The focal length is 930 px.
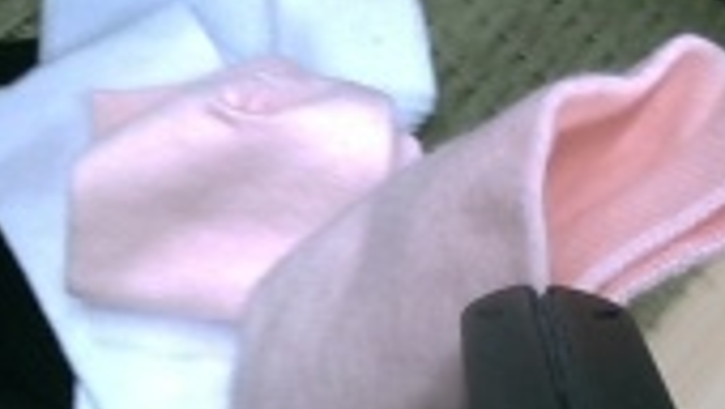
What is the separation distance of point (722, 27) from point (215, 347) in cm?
23.5

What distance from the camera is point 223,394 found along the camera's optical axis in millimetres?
253

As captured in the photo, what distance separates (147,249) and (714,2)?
24.3 centimetres

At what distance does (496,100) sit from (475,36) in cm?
2.5

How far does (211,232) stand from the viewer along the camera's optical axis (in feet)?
0.82

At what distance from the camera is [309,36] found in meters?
0.32

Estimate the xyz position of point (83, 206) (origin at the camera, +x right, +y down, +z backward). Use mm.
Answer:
(-70, 1, -242)

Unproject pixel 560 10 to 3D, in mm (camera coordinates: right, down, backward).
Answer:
(74, -72, -348)

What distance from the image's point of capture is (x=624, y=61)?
348mm

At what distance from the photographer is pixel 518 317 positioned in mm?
106

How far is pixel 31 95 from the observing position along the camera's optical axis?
0.28 m

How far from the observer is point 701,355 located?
33.0cm

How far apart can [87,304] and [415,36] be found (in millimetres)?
143

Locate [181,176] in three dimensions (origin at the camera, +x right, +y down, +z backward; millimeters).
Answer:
(-45, -6, -243)

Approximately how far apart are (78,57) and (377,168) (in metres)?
0.10

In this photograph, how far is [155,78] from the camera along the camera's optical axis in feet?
0.93

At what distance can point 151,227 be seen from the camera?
0.25m

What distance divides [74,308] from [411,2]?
0.503ft
